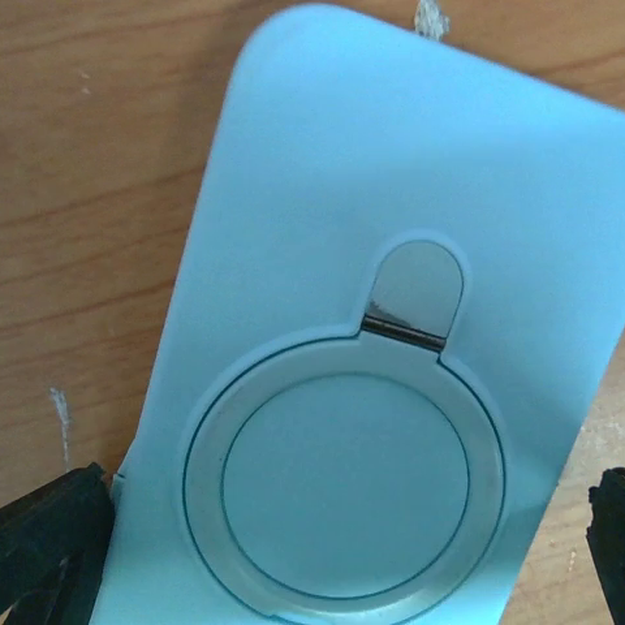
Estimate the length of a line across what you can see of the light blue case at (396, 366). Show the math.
Actual size: about 7.2 cm
Endpoints: (171, 302), (582, 420)
Apparent size = sqrt((582 - 171)^2 + (420 - 302)^2) = 428 px
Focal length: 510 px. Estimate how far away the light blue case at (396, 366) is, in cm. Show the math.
Depth = focal length * actual size / apparent size = 510 * 7.2 / 428 = 8.6 cm
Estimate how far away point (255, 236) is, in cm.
7.9
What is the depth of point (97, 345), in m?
0.093
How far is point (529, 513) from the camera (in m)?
0.089
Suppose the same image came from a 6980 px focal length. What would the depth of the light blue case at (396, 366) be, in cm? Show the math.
Depth = focal length * actual size / apparent size = 6980 * 7.2 / 428 = 117.4 cm
